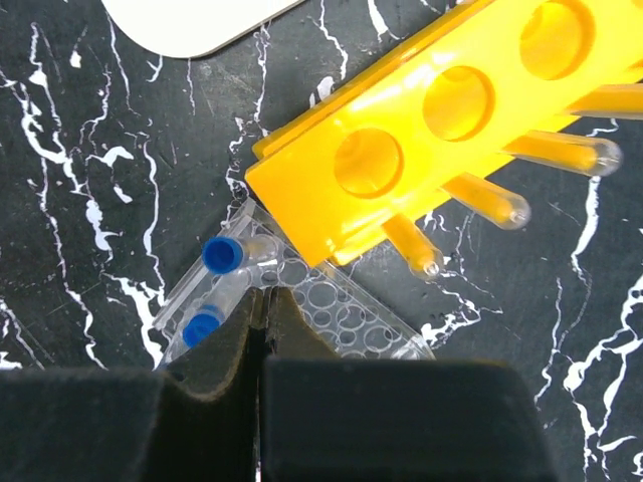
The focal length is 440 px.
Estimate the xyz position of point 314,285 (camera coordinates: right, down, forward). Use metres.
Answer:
(-0.004, 0.025, 0.243)

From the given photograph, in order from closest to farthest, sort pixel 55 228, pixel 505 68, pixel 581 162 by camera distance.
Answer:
pixel 505 68 < pixel 581 162 < pixel 55 228

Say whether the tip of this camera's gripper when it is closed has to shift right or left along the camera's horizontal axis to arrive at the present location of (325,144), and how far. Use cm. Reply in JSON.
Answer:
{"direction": "right", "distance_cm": 2.0}

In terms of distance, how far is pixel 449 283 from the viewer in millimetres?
253

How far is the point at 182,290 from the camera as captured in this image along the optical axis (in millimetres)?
234

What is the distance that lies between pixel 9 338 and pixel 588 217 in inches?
13.31

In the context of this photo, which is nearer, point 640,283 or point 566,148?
point 566,148

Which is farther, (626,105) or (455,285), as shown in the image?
(455,285)

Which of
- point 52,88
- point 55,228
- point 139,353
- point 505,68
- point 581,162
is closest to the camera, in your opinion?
point 505,68

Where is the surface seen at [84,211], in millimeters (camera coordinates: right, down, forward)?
(-127, -16, 224)

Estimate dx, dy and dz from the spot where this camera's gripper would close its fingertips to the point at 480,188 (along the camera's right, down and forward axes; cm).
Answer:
(7.7, -3.8, 1.6)

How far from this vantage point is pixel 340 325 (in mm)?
252

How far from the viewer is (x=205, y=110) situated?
21.4 cm

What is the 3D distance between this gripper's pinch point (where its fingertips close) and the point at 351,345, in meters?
0.122

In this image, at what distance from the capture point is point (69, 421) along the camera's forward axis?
29 mm

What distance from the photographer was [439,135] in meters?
0.140

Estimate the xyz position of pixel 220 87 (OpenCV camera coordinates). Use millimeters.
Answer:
(-50, -75, 211)

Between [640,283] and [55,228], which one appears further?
[640,283]

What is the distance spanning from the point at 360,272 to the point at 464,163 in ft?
0.384

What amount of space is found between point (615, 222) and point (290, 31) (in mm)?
201

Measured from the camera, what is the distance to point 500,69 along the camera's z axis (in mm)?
132

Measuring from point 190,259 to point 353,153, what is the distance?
132 mm

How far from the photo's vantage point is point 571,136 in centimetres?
16.0

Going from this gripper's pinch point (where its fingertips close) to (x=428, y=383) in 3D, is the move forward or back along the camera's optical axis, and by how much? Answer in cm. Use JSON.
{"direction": "back", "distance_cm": 11.4}

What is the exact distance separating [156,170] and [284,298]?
0.432ft

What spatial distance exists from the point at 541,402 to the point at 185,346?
0.736 feet

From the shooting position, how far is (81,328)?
24.5 centimetres
